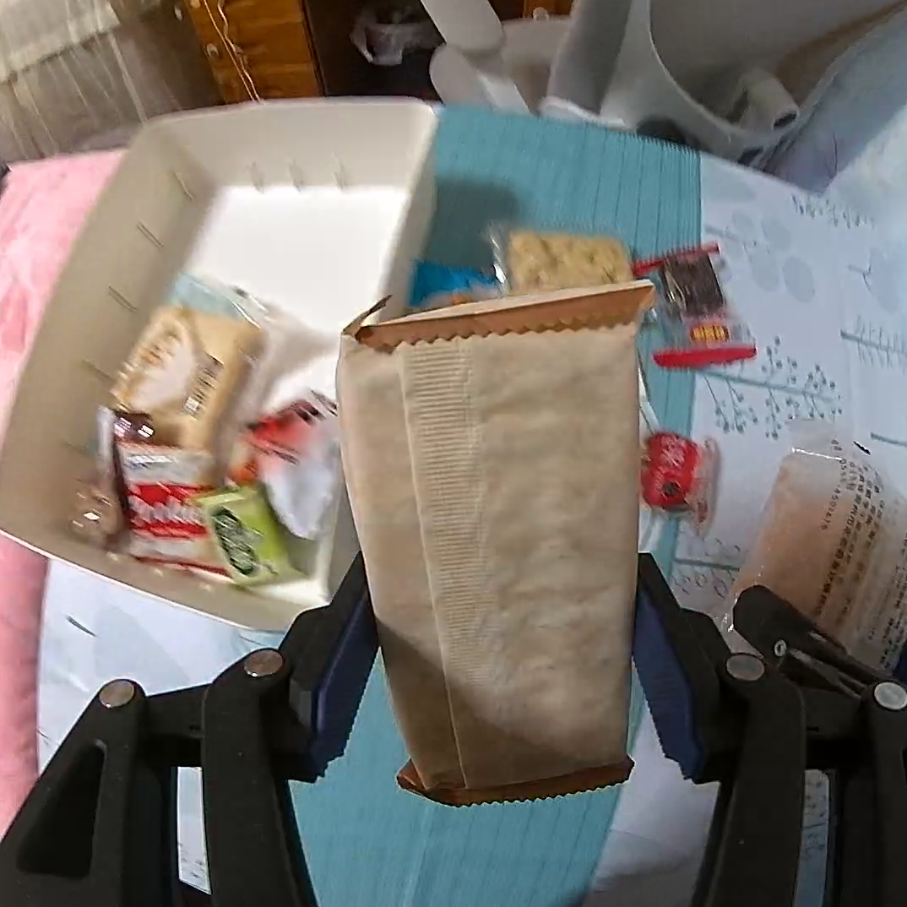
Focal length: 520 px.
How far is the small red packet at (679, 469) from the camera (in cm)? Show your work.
Actual span ≈ 4.4 cm
Opposite edges: (673, 513), (684, 437)
Span in pixels = √((684 - 673)² + (513 - 437)²) = 77 px
Distance from the camera = focal length × actual span / span in pixels = 520 × 4.4 / 77 = 29.7 cm
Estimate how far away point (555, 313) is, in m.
0.09
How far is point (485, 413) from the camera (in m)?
0.09
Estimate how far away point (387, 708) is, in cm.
26.9
